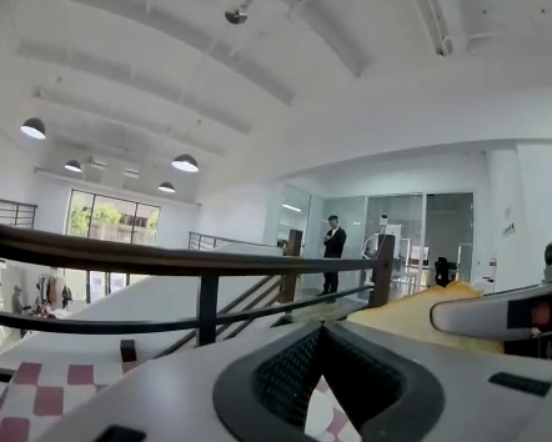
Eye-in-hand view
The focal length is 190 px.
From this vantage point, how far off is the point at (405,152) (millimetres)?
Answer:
1588
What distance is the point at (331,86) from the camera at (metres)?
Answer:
2.637
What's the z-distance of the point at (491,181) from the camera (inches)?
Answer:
68.2
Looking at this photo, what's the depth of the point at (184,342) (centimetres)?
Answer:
175.8
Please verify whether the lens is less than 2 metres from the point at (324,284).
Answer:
Nope.
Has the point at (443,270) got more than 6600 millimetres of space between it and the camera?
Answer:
Nope.
